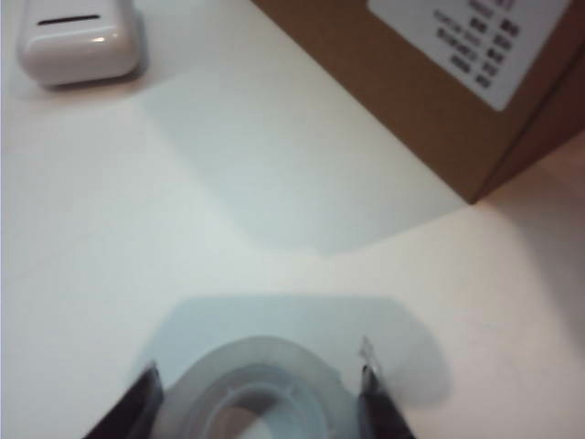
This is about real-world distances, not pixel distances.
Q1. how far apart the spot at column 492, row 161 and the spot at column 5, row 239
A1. It's about 6.1 inches.

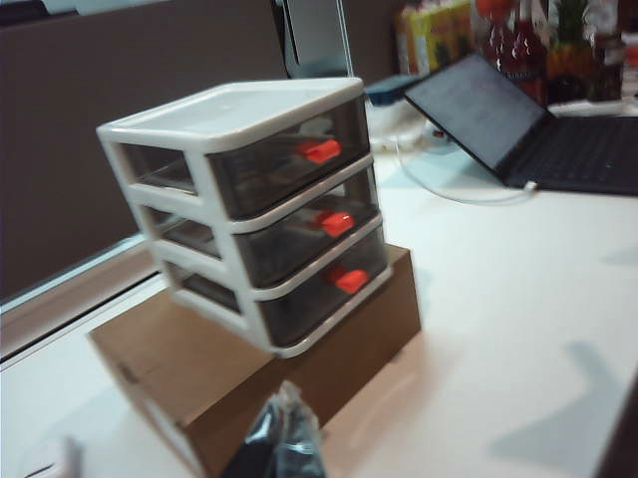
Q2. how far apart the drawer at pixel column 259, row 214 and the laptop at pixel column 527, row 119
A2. It's about 26.4 inches.

